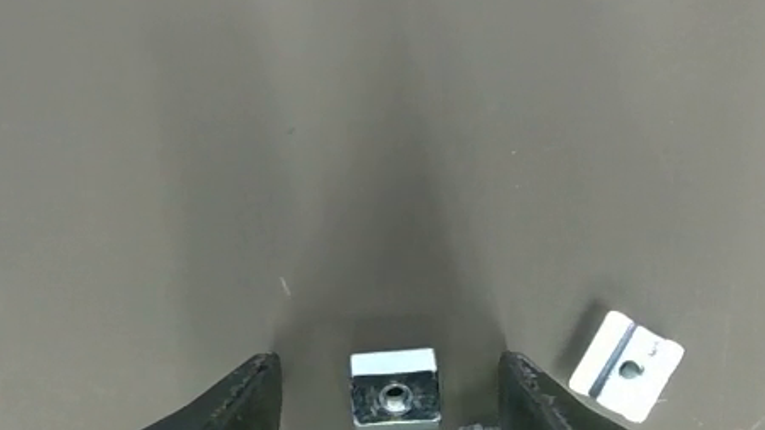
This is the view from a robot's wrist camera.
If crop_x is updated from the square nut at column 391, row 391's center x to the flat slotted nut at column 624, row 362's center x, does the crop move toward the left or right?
right
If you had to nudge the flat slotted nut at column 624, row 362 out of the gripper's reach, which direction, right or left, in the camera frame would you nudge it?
right
